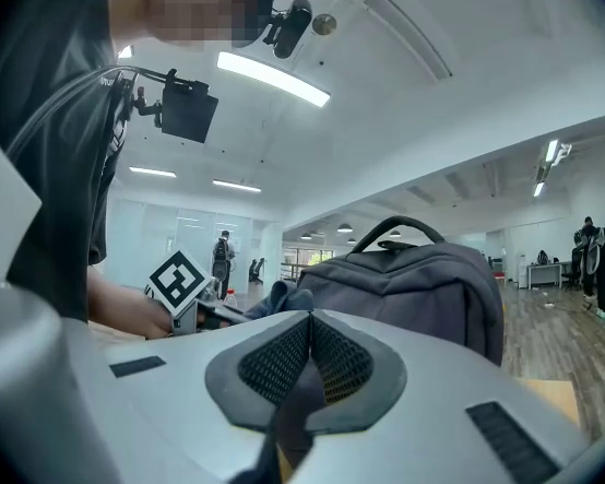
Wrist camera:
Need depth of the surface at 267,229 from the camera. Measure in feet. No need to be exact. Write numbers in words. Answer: eighteen feet
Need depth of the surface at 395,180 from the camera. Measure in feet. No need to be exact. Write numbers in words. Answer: seven feet
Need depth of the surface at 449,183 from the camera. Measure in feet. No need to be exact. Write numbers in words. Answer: twelve feet
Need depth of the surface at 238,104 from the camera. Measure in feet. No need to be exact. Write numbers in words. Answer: seven feet
